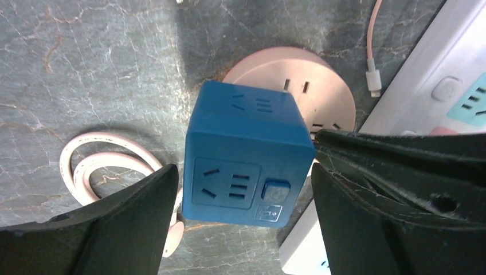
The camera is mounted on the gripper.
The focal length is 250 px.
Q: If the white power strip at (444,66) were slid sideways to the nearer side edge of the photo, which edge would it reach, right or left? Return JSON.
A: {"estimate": "right"}
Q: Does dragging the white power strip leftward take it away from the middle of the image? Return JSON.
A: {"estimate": "no"}
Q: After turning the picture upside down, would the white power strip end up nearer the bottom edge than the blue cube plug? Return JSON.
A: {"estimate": "yes"}
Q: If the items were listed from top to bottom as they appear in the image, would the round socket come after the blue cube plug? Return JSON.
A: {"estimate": "no"}
